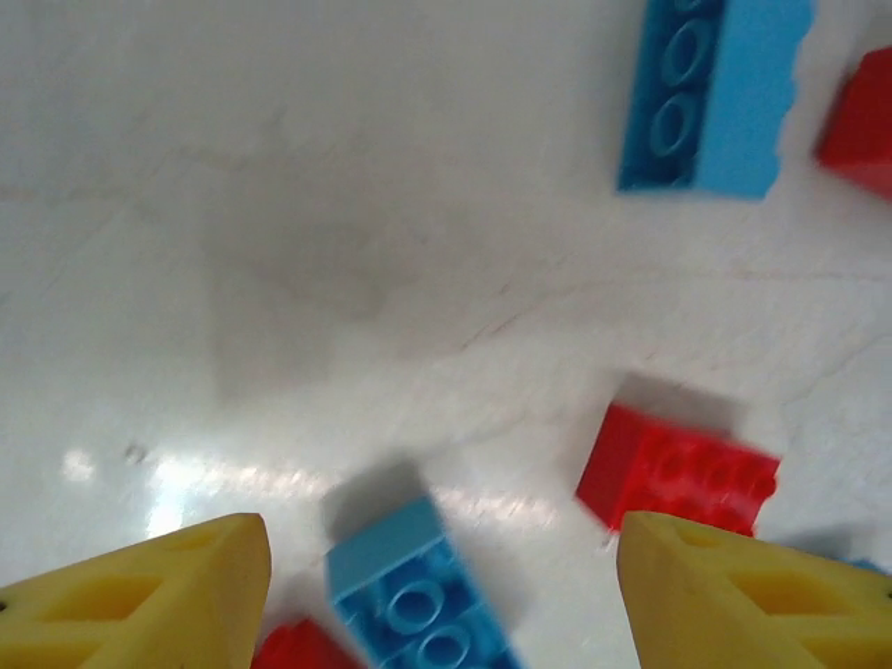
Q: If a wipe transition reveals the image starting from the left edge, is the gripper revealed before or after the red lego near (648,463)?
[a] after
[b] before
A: b
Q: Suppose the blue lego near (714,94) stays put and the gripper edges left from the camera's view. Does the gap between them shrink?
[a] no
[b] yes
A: a
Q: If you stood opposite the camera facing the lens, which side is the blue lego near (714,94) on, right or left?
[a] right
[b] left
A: b
